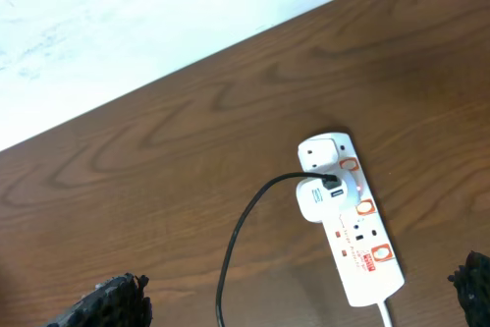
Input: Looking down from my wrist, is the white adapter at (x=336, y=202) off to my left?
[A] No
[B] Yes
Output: A
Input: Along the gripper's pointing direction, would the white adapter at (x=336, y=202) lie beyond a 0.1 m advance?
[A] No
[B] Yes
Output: B
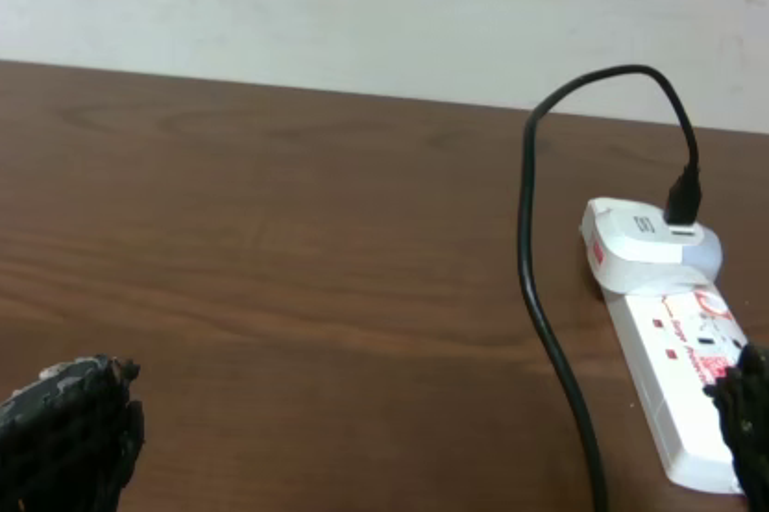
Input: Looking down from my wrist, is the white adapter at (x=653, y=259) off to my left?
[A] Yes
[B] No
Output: B
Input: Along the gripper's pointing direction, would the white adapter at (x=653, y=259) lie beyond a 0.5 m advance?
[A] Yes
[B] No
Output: B
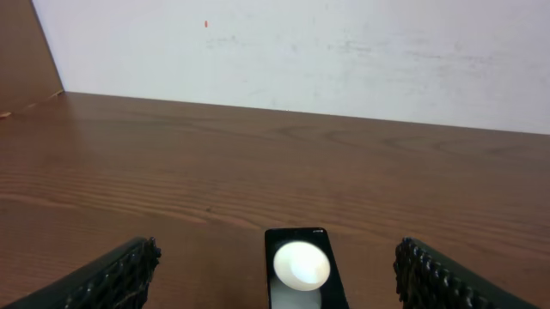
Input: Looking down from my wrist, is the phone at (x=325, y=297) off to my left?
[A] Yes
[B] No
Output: B
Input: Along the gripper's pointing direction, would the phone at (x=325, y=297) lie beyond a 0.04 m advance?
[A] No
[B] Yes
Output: B
